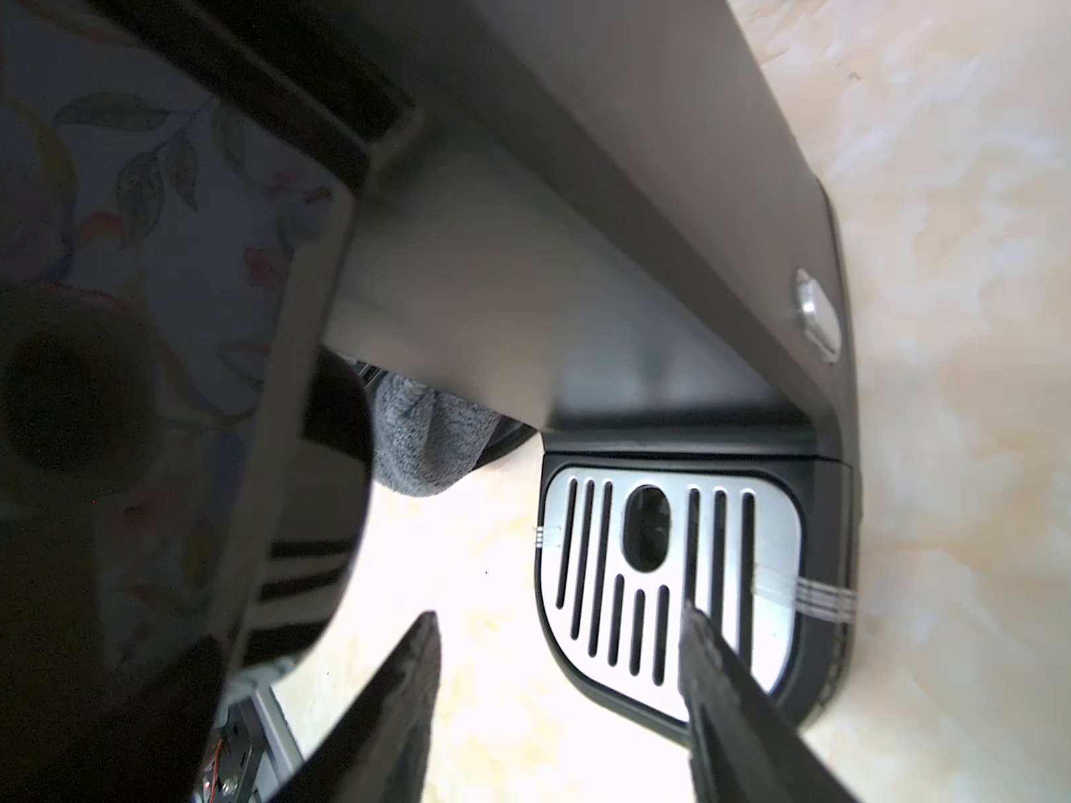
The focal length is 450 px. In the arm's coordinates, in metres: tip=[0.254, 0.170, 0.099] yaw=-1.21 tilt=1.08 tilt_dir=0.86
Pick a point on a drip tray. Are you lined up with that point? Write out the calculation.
Drip tray: pixel (648, 539)
Spot straight below the gripper: (733, 627)
Gap right in the picture ≈ -0.022 m
Gap up in the picture ≈ 0.027 m
Picture right, in the arm's axes = (cos(yaw), sin(yaw)) = (cos(-1.21), sin(-1.21)) = (0.353, -0.936)
Picture up, in the arm's axes = (-sin(yaw), cos(yaw)) = (0.936, 0.353)
Move = gap right × picture right + gap up × picture up = -0.022 × (0.353, -0.936) + 0.027 × (0.936, 0.353) = (0.018, 0.030) m
Goal = tip + move = (0.254, 0.170) + (0.018, 0.030) = (0.272, 0.200) m
Distance to move = √(0.018² + 0.030²) = 0.035 m
Lined up (within 0.02 m)? 0.035 ≥ 0.02, so no
